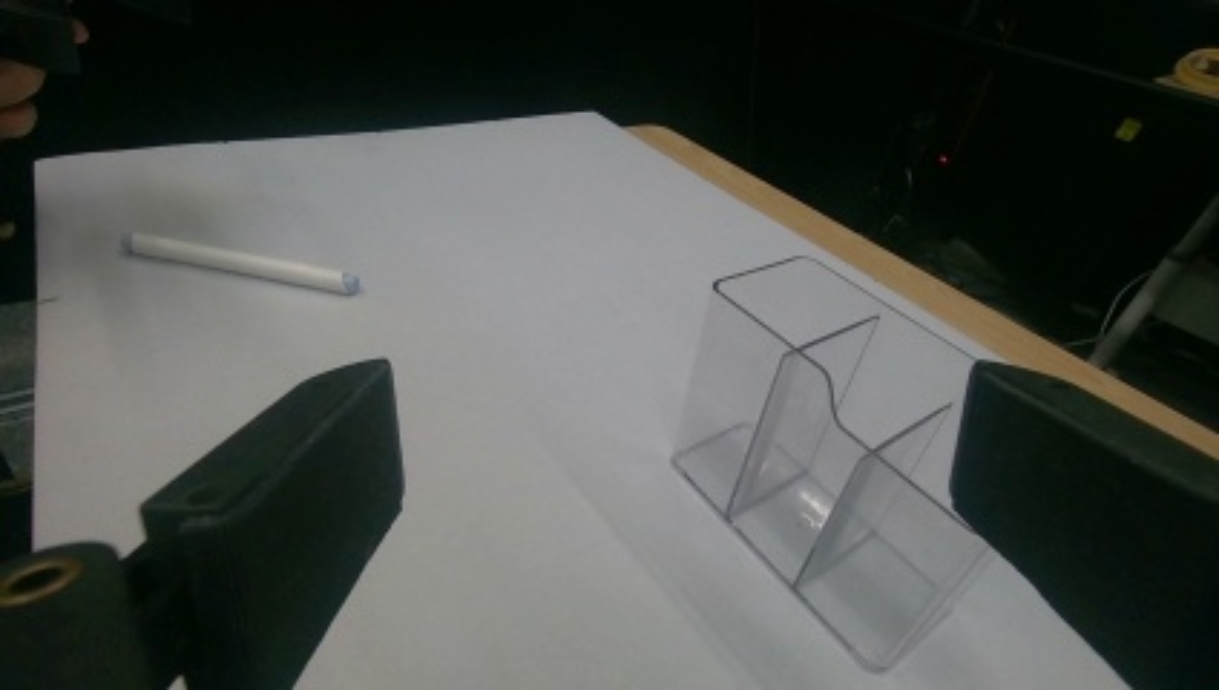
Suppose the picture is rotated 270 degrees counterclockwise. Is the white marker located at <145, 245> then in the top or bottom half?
top

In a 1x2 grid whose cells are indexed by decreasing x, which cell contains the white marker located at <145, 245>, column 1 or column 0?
column 1

